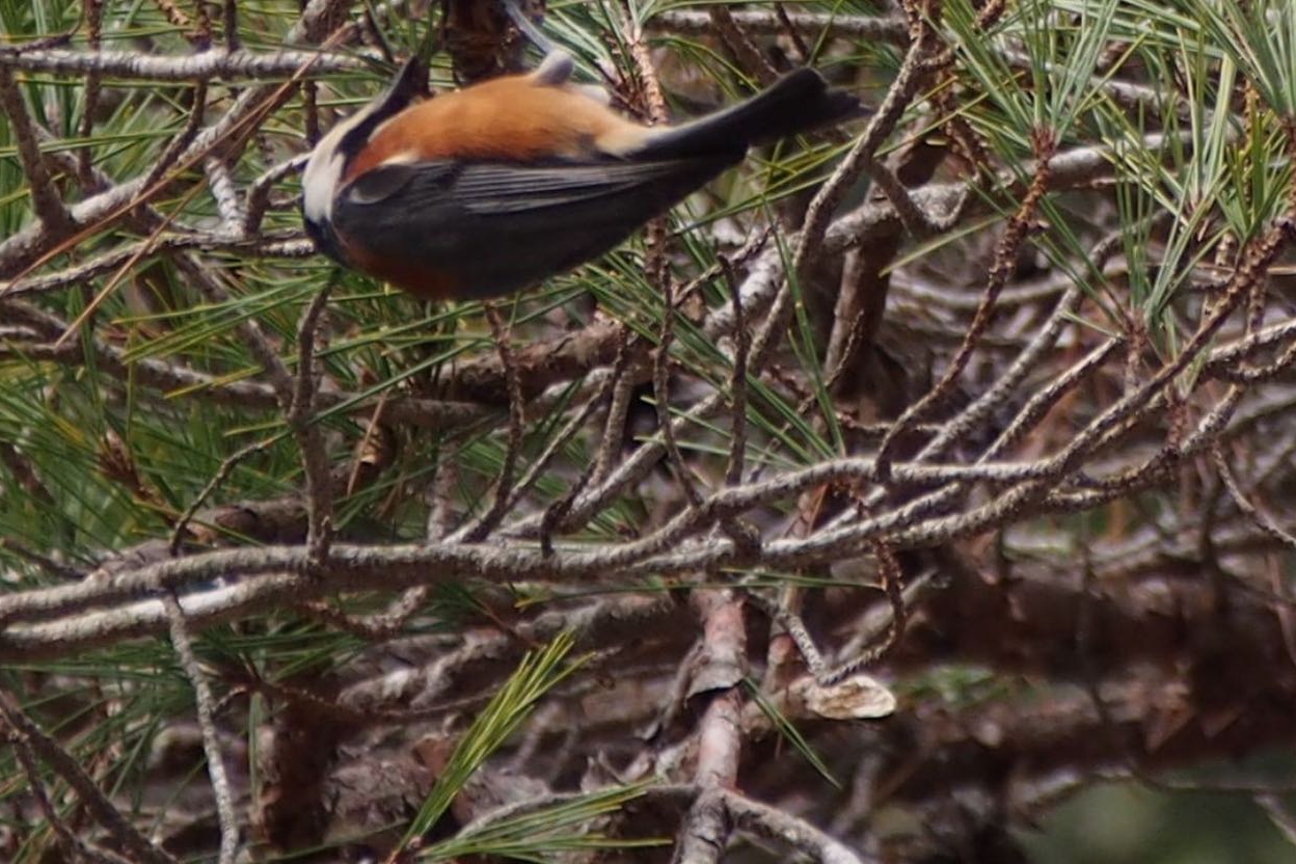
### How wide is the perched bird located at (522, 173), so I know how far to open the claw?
roughly 4.5 centimeters

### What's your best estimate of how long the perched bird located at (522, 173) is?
Around 12.5 centimeters long.

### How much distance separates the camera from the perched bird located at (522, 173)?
I'd estimate 74.7 centimeters.

